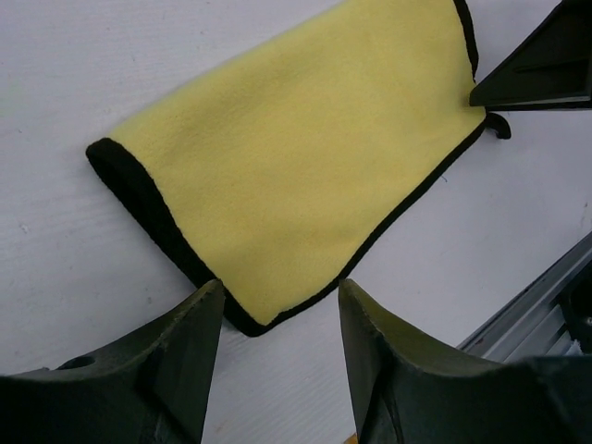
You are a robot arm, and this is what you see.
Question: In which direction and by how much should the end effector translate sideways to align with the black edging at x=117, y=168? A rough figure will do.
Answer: left: 8 cm

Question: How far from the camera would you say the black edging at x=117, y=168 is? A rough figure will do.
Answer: 16 cm

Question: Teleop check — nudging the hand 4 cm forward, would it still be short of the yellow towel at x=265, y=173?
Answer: yes

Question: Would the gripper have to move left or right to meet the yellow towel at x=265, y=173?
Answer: left

